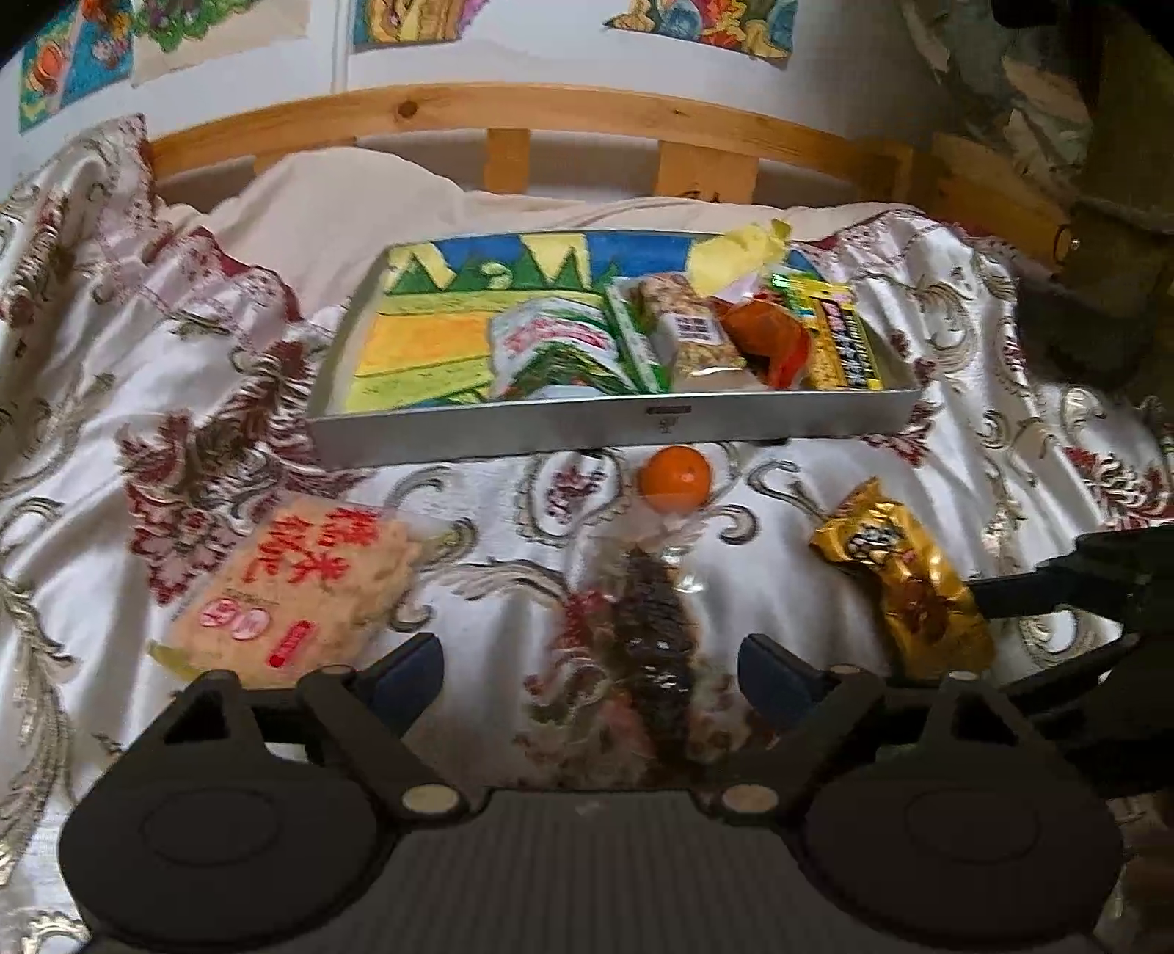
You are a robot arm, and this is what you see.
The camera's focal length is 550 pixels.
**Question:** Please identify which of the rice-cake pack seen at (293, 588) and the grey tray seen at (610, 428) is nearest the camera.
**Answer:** The rice-cake pack, by the look of it.

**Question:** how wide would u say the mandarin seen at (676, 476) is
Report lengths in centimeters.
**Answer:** It's about 3.6 centimeters across.

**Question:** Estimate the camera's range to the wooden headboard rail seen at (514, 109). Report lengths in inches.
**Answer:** It's 17.6 inches away.

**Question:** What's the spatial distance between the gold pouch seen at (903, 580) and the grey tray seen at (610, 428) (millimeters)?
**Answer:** ~159 millimeters

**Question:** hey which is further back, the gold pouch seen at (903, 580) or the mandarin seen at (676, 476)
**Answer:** Farther: the mandarin

